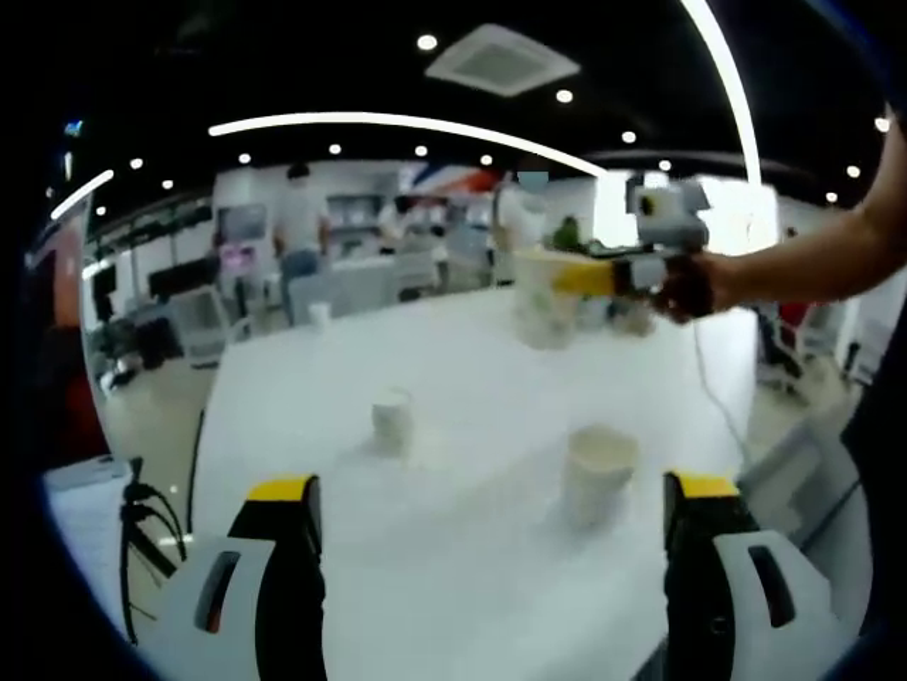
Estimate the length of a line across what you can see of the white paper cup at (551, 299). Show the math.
True size ≈ 5.7 cm
Endpoints: (514, 295), (579, 303)
Size in the image = sqrt((579 - 514)^2 + (303 - 295)^2) = 65 px
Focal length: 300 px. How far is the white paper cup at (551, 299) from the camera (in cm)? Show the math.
Depth = focal length * true size / size in the image = 300 * 5.7 / 65 = 26.3 cm
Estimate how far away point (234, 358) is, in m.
0.685
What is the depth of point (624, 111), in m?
2.797
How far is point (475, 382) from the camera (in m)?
0.598
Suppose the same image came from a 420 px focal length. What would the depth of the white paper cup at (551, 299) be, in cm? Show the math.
Depth = focal length * true size / size in the image = 420 * 5.7 / 65 = 36.8 cm
